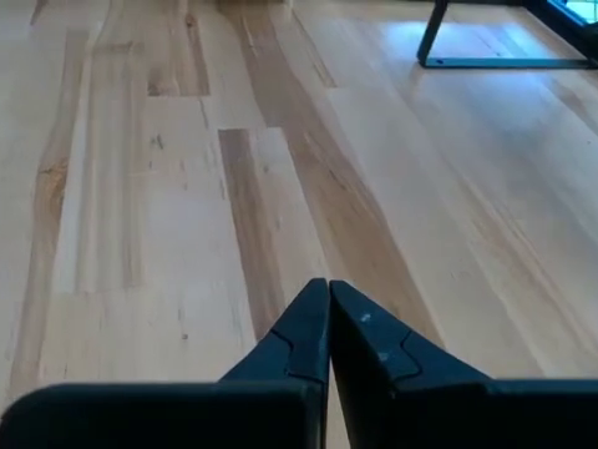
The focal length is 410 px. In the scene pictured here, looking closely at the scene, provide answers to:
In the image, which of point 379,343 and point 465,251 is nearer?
point 379,343

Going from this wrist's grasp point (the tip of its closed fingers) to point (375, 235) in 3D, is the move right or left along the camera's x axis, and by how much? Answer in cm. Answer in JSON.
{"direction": "right", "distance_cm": 3.4}

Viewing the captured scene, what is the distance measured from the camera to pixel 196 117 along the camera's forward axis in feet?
0.90

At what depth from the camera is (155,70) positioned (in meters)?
0.30

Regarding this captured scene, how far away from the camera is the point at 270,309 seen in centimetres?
19.2

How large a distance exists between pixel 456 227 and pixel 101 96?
247 millimetres

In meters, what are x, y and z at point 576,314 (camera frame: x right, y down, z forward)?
(0.148, 0.048, 0.216)

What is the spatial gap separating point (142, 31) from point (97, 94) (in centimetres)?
9.2

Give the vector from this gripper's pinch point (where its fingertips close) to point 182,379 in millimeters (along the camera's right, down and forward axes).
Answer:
(-57, 45, 56)

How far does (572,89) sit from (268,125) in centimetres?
30.3

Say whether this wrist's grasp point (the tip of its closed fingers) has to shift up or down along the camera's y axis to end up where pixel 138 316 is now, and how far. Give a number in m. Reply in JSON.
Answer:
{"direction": "down", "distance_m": 0.022}

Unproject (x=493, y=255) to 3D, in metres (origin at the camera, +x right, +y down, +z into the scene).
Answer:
(0.113, 0.018, 0.235)

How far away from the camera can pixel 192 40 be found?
0.34 m

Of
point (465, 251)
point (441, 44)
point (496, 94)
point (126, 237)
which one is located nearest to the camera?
point (126, 237)

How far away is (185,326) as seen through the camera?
180 mm

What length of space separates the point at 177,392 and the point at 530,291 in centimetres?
23.3

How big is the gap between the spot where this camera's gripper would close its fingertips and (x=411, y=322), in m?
0.10

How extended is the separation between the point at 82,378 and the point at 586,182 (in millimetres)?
335

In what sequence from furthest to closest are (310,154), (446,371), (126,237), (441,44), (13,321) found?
1. (441,44)
2. (310,154)
3. (126,237)
4. (13,321)
5. (446,371)

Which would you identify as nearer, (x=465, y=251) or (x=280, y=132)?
(x=465, y=251)

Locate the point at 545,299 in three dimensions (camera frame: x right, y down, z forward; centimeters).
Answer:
(13.3, 4.1, 21.9)

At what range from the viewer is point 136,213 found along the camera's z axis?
215 mm

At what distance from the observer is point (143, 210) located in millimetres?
218

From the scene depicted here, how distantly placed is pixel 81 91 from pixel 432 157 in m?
0.25

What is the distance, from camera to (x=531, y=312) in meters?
0.21

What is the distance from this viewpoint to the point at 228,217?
0.733ft

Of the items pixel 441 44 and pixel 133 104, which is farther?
pixel 441 44
